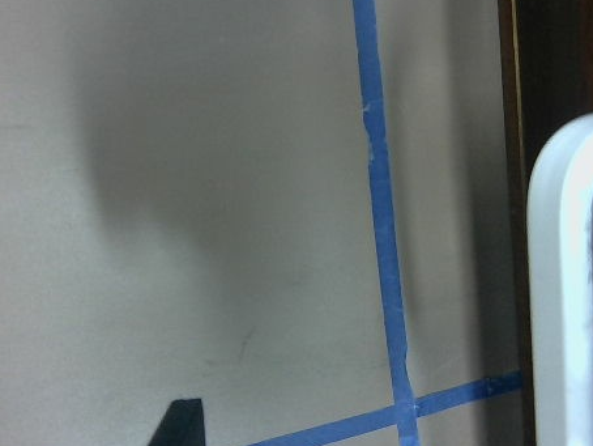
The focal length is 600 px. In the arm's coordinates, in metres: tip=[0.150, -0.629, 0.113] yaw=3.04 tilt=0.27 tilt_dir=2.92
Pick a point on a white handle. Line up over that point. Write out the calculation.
White handle: at (563, 309)
Spot straight below the gripper: (295, 283)
Error right in the image ≈ 0.032 m
Error up in the image ≈ 0.034 m (measured parallel to the ground, though from here the point appears below the landing spot)
Image right, in the arm's axes = (cos(yaw), sin(yaw)) = (cos(3.04), sin(3.04)) = (-0.995, 0.101)
Image up, in the arm's axes = (-sin(yaw), cos(yaw)) = (-0.101, -0.995)
Move = error right × image right + error up × image up = 0.032 × (-0.995, 0.101) + 0.034 × (-0.101, -0.995) = (-0.035, -0.031) m
Goal = tip + move = (0.150, -0.629) + (-0.035, -0.031) = (0.115, -0.660) m
Length of the move = √((-0.035)² + (-0.031)²) = 0.047 m
Lined up before the move (within 0.02 m)? 0.047 ≥ 0.02, so no
